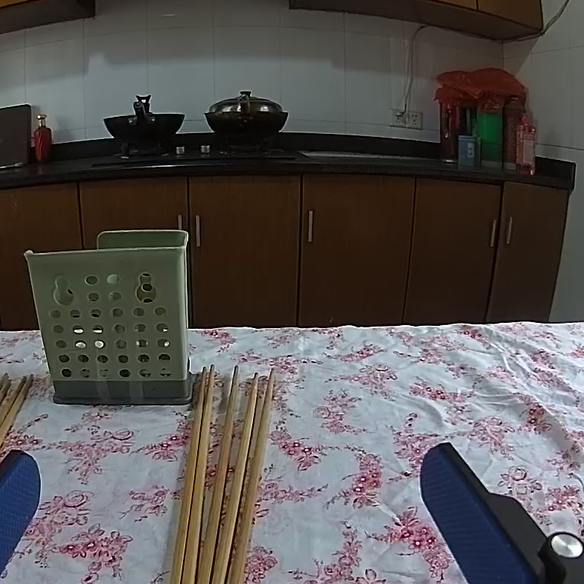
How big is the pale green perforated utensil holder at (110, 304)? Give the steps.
Actual size ≈ 15.4 cm
Edges: (106, 232), (110, 403)
Apparent size = √((110 - 106)² + (403 - 232)²) = 171 px
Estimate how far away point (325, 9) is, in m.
1.682
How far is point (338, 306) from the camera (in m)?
1.642
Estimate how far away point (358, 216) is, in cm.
151.7
